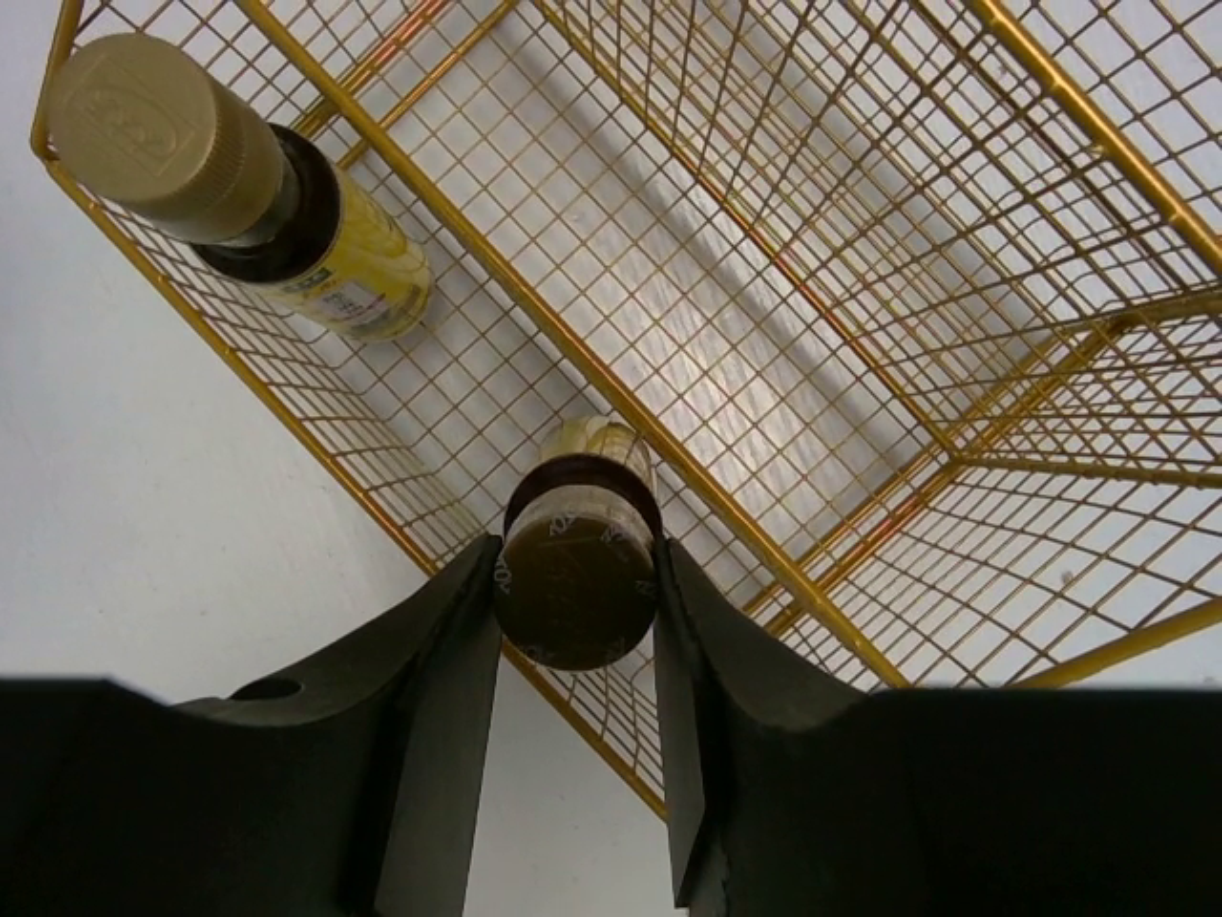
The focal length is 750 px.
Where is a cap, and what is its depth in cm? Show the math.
Location: (146, 128)
Edges: (113, 200), (212, 81)
Span in the image = √((212 - 113)² + (200 - 81)²) = 155 px
Real span ≈ 2.6 cm
Distance = focal length × real span / span in the image = 750 × 2.6 / 155 = 12.6 cm
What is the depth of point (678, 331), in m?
0.307
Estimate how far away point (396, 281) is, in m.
0.227
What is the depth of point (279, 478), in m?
0.319
